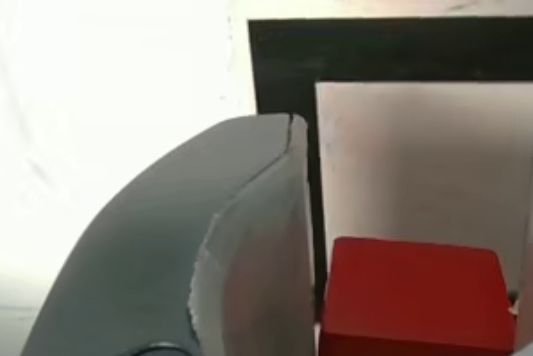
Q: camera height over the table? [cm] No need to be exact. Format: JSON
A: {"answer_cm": 18}
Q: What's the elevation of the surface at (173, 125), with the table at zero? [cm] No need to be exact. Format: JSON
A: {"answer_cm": 0}
